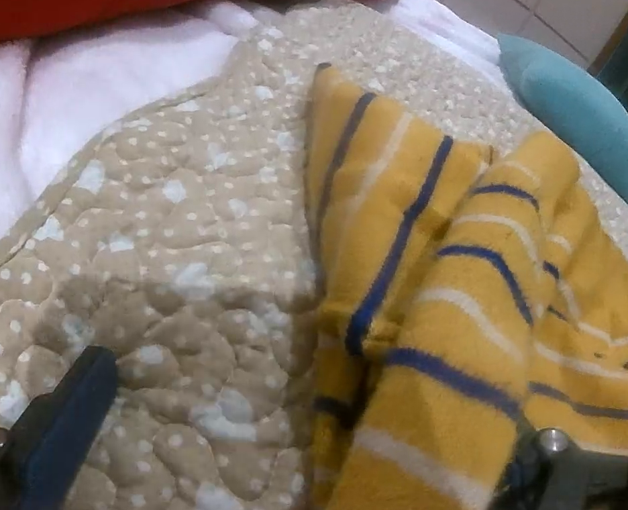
Is the camera more than 30 inches away from point (326, 29)? Answer yes or no.
No.

what is distance between point (326, 29) and point (386, 45)
3.3 inches.

Can you tell how far point (385, 462) is from the camera?
3.1 inches.

I need to know which of point (135, 190) and point (482, 271) is farther from the camera.
Point (135, 190).

